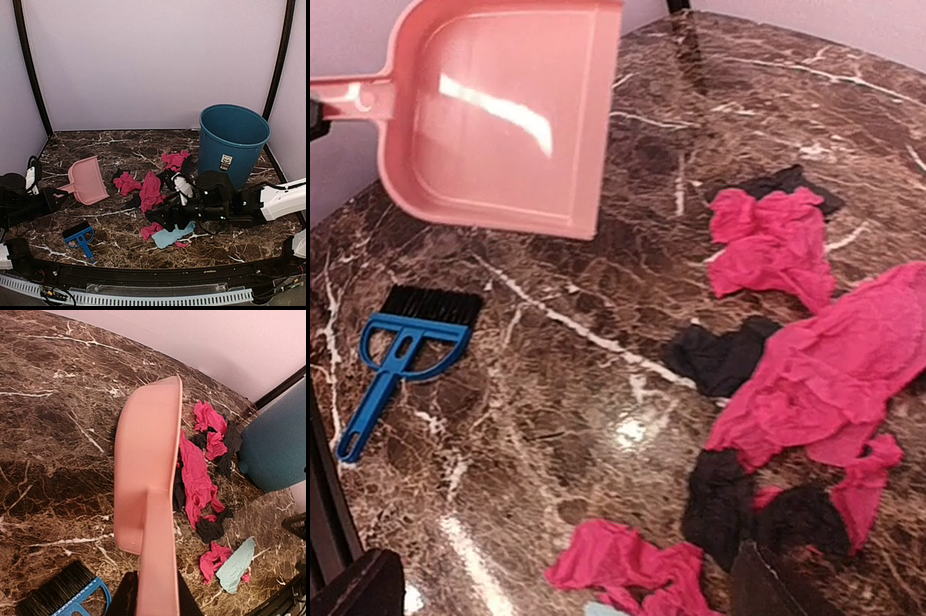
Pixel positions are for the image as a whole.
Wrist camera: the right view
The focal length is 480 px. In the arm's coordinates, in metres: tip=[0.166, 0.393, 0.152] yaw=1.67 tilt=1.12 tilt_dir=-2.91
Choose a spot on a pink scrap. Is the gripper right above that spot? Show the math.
Pink scrap: at (640, 570)
Going straight down, the gripper lands at: (645, 613)
Error right in the image ≈ -0.002 m
Error up in the image ≈ 0.021 m
Image right, in the arm's axes = (cos(yaw), sin(yaw)) = (cos(1.67), sin(1.67)) = (-0.099, 0.995)
Image up, in the arm's axes = (-sin(yaw), cos(yaw)) = (-0.995, -0.099)
Move = error right × image right + error up × image up = -0.002 × (-0.099, 0.995) + 0.021 × (-0.995, -0.099) = (-0.021, -0.004) m
New position = tip + move = (0.166, 0.393) + (-0.021, -0.004) = (0.145, 0.389) m
Length of the move = √((-0.021)² + (-0.004)²) = 0.021 m
Lined up (within 0.02 m)? 0.021 ≥ 0.02, so no
